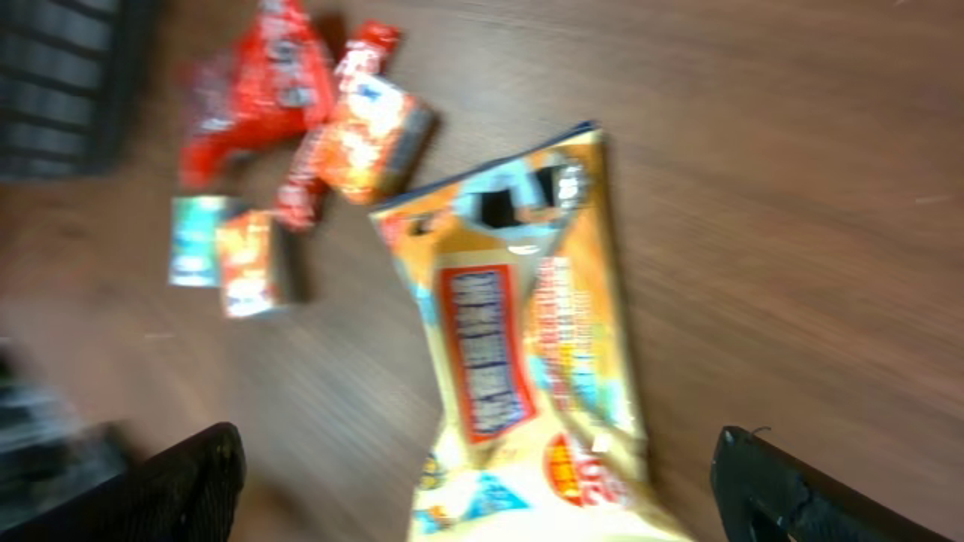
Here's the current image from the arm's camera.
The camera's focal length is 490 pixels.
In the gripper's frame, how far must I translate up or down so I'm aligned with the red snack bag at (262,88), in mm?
Up by 46 mm.
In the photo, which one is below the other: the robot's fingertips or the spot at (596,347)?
The robot's fingertips.
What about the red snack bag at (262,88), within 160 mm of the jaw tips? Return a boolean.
False
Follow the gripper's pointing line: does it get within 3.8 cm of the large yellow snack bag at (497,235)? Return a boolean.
True
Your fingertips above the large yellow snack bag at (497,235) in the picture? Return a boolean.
False.
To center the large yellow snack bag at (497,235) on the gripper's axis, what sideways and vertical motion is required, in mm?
Right by 10 mm, down by 21 mm.
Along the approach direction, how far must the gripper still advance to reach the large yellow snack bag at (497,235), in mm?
~174 mm.
